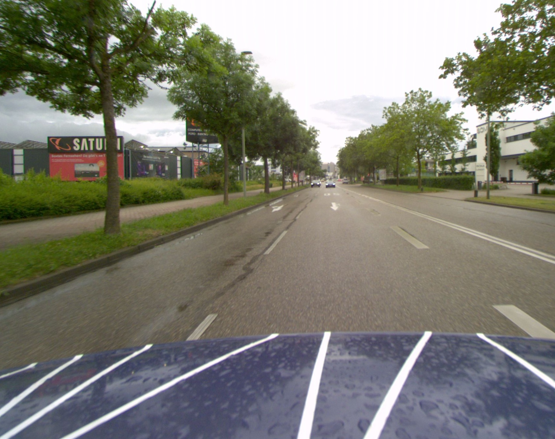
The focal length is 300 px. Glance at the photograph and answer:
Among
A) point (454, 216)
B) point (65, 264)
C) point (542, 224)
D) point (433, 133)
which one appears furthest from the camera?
point (433, 133)

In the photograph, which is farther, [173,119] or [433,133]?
[433,133]

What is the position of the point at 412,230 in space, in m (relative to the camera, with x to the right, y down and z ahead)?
(4.24, 0.36, 8.80)

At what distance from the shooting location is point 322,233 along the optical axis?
30.4 ft

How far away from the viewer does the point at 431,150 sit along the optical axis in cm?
3145

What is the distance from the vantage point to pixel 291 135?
23589 mm

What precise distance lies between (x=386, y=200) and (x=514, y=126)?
129ft

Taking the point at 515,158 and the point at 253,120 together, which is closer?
the point at 253,120

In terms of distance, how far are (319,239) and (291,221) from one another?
418 centimetres

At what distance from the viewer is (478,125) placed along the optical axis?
47.8 m

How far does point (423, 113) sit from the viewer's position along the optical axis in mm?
29951

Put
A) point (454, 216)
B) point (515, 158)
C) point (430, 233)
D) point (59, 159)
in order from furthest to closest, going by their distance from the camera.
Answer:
point (515, 158), point (59, 159), point (454, 216), point (430, 233)

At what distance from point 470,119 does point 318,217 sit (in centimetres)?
3063

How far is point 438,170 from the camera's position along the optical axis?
71.6m

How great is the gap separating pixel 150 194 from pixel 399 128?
2519 cm

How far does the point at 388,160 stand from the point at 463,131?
1915 cm

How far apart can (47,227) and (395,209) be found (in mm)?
13931

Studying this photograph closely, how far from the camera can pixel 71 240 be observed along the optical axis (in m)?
8.49

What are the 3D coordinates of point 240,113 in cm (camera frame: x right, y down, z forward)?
(-176, -534, 1509)

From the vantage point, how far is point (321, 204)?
19.2 m

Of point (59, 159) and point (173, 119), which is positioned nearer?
point (173, 119)

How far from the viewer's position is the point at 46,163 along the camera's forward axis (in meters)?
35.4

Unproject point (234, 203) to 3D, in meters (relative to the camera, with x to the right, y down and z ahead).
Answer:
(-2.33, -0.96, 18.18)
